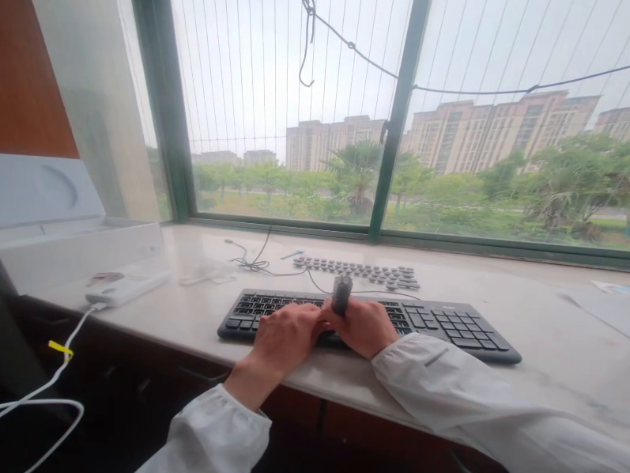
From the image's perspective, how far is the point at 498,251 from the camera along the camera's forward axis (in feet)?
2.884

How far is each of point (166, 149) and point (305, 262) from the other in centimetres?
95.6

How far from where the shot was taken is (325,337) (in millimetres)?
357

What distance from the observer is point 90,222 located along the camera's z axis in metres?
0.718

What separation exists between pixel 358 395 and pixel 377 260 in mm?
513

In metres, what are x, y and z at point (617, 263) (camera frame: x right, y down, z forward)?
(0.912, 0.113, 0.804)

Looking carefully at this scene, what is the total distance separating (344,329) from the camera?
31.4 cm

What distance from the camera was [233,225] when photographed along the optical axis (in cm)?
102.9

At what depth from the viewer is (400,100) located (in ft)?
2.564

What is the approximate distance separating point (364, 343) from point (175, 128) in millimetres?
1261

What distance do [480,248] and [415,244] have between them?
207 mm

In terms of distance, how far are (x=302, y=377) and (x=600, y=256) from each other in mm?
1048

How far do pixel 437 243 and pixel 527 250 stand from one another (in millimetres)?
266

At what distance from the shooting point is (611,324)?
1.499 ft

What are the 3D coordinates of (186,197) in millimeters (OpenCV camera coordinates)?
(-644, -257, 1195)

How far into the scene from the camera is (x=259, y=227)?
996 millimetres

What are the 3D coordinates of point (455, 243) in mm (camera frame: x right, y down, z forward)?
(491, 35, 903)

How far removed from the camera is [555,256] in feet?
2.736
